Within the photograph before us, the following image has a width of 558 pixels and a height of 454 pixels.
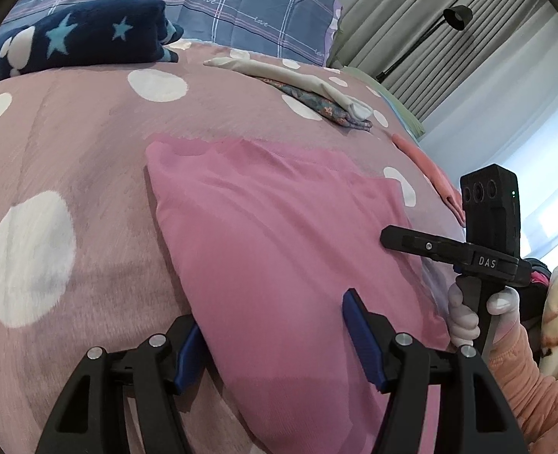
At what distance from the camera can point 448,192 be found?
0.399 m

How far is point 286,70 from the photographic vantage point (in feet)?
1.046

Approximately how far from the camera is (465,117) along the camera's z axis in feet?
2.554

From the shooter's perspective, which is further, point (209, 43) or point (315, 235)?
point (209, 43)

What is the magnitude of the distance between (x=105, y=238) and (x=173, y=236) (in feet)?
0.118

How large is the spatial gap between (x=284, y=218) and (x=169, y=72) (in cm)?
22.6

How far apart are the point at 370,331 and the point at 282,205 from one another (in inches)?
3.64

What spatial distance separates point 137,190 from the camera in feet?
0.369

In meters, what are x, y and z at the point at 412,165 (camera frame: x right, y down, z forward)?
(0.283, -0.133, 0.429)

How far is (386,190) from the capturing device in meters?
0.223

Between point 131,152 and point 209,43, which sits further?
point 209,43

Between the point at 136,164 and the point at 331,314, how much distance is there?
0.459 feet

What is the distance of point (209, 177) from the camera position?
14.0cm

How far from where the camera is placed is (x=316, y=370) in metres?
0.090

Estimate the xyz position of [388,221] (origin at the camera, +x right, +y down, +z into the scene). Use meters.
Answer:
(0.099, -0.005, 0.199)

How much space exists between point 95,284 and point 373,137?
1.474 ft

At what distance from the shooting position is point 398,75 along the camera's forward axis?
3.057 ft

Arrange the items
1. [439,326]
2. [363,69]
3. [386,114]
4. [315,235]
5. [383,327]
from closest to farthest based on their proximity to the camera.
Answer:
[383,327] < [315,235] < [439,326] < [386,114] < [363,69]

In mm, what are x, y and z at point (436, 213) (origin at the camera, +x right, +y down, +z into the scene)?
(273, -26, 343)

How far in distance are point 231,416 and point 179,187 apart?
0.390 ft

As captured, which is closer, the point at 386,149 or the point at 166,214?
the point at 166,214

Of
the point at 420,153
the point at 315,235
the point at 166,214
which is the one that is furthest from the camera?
the point at 420,153

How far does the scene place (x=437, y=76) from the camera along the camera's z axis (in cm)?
78.5
